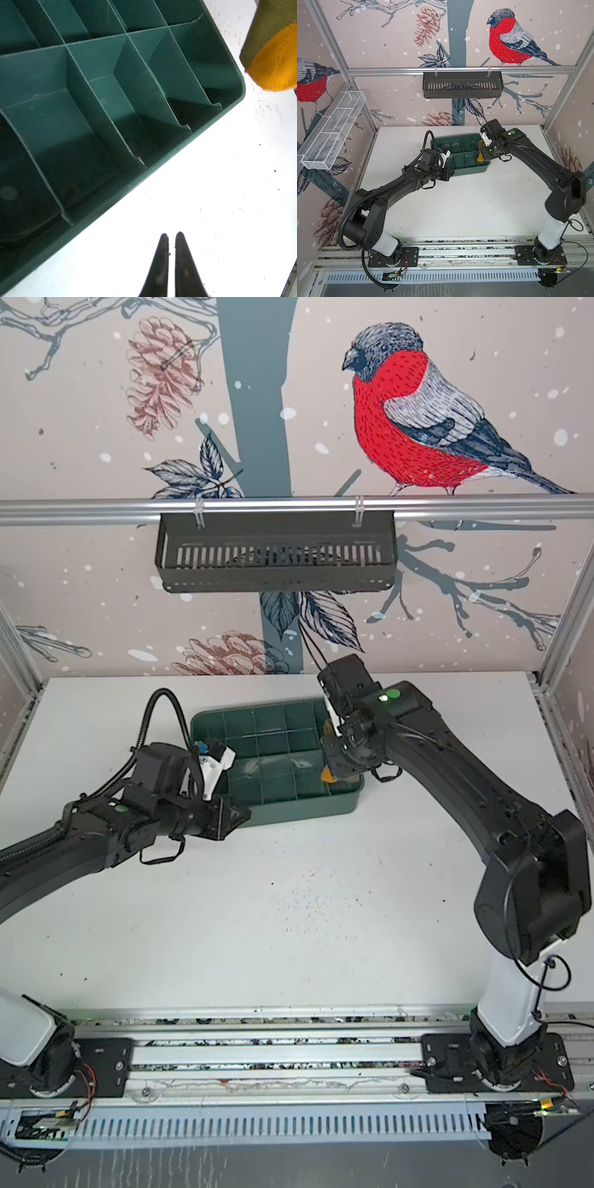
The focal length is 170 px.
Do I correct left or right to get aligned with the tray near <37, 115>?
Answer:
Left.
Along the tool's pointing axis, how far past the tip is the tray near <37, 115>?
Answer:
Approximately 10.5 centimeters.
